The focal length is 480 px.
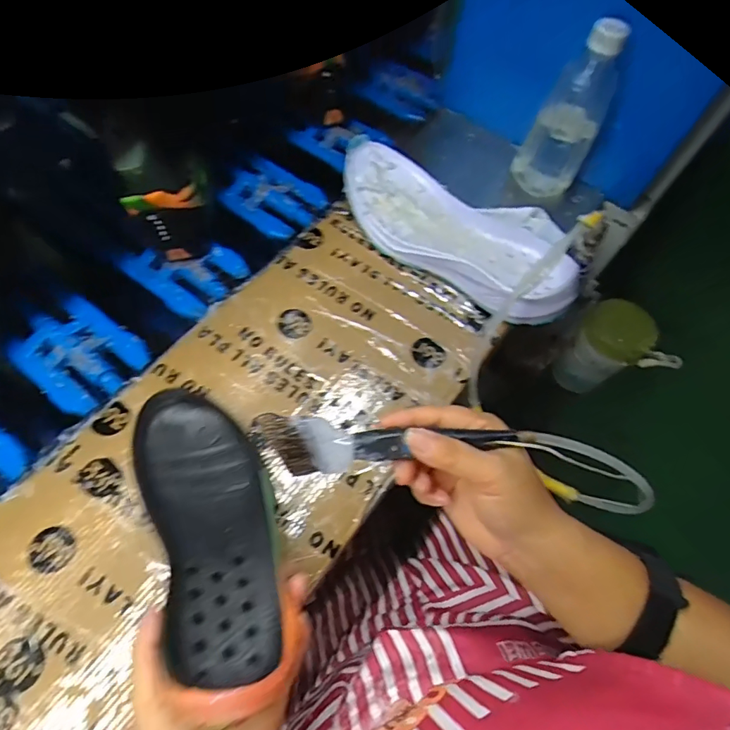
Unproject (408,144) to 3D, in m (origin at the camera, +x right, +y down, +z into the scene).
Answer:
(0.061, -0.308, 0.677)

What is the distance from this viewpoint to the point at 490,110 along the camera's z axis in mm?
576

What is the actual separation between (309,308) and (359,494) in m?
0.189

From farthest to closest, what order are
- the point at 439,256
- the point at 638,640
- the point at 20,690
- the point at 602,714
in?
1. the point at 439,256
2. the point at 20,690
3. the point at 638,640
4. the point at 602,714

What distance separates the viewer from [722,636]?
0.948 feet

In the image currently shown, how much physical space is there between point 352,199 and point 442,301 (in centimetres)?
14.5

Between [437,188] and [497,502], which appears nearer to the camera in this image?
[497,502]

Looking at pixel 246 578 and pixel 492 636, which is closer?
pixel 246 578

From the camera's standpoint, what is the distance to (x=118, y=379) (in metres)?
0.479

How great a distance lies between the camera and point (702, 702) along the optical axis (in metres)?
0.205

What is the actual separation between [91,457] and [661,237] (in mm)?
1057

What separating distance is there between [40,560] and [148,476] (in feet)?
0.346

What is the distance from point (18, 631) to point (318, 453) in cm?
26.6

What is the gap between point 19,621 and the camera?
350 mm

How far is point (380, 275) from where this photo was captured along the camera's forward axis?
0.508m

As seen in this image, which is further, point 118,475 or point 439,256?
point 439,256

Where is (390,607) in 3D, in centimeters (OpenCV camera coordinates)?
(2.7, 25.9, 51.9)

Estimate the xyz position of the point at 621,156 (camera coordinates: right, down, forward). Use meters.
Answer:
(0.296, -0.240, 0.556)

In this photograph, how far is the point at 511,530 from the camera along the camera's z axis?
28.5cm

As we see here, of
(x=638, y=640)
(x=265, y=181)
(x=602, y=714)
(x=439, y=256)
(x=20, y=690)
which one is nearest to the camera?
(x=602, y=714)

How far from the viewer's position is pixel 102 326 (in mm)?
510

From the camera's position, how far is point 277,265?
1.645 feet

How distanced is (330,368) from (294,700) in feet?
1.091
